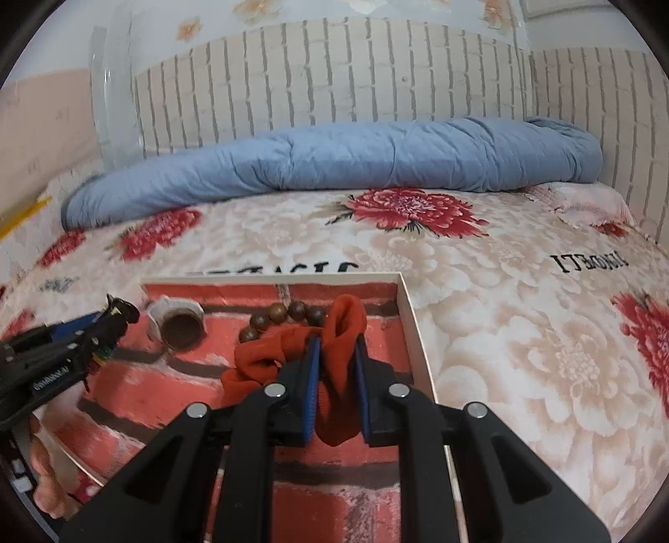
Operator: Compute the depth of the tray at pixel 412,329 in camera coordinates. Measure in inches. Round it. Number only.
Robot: 8
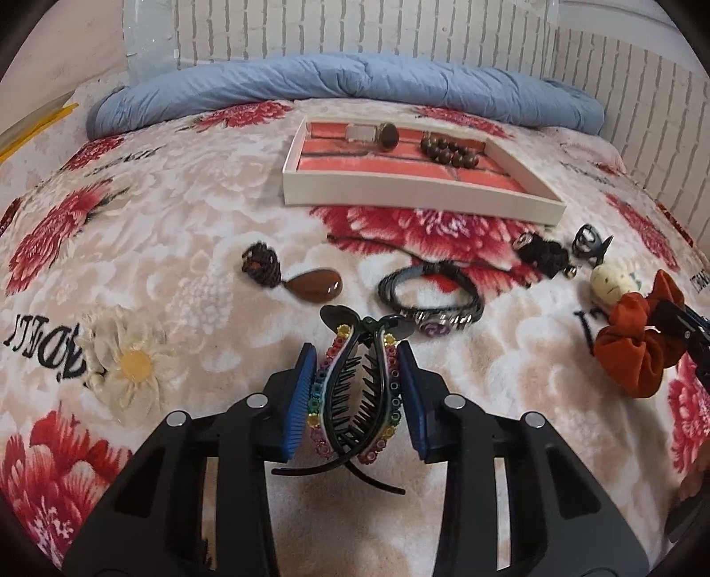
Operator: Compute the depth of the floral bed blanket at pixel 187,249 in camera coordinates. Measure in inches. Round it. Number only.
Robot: 8
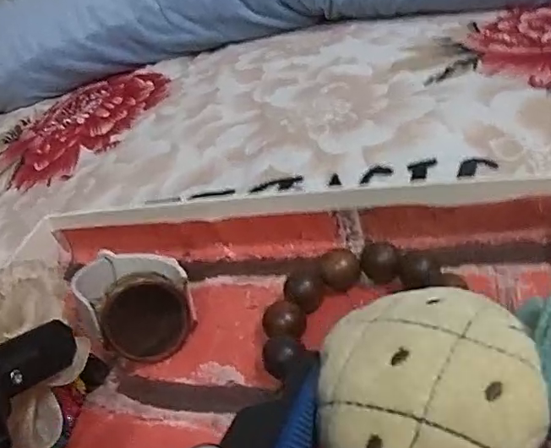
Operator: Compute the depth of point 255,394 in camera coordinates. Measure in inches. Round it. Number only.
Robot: 8
